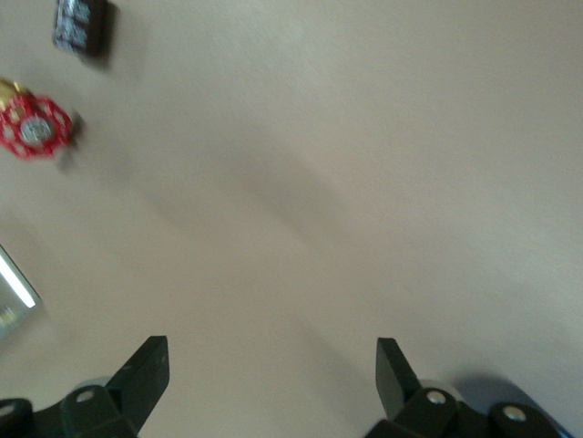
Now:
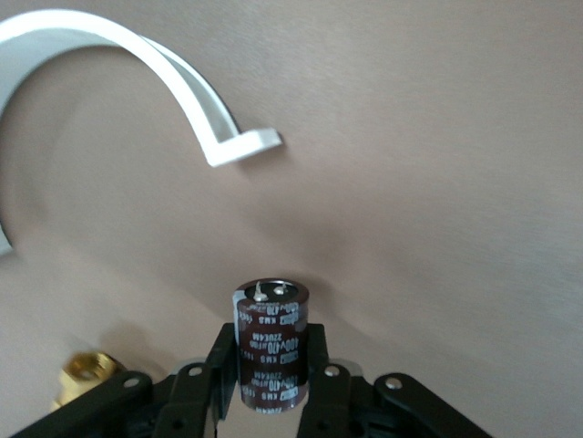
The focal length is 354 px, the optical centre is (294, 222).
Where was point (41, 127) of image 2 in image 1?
out of view
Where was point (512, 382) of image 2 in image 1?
[266, 86]
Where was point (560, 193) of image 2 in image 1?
out of view
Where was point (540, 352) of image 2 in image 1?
[282, 62]
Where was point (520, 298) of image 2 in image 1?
[270, 23]
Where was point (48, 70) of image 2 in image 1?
out of view
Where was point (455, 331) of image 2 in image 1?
[233, 50]
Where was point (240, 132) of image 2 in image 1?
out of view
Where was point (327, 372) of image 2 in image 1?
on the gripper
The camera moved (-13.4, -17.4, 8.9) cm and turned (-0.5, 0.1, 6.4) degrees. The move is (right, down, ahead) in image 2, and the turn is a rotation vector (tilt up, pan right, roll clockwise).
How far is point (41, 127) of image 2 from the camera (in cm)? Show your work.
Match in image 1: out of view, so can't triangulate
Estimated depth ~ 18.7 cm
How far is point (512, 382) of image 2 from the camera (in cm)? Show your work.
Match in image 1: (266, 86)
Lens distortion: small
Without the rotation = (266, 86) rotated by (0.5, -0.1, -6.4) degrees = (250, 86)
Shift in y = 86 - 382 = -296 px
Pixels from centre = 86 - 222 = -136 px
Depth = (focal length * move down - pixels from centre * move ahead) / shift = (354 * (-17.4) - (-136) * 8.9) / (-296) = (-6159.6 - (-1210.4)) / (-296) = -4949.2 / (-296) = 16.7 cm
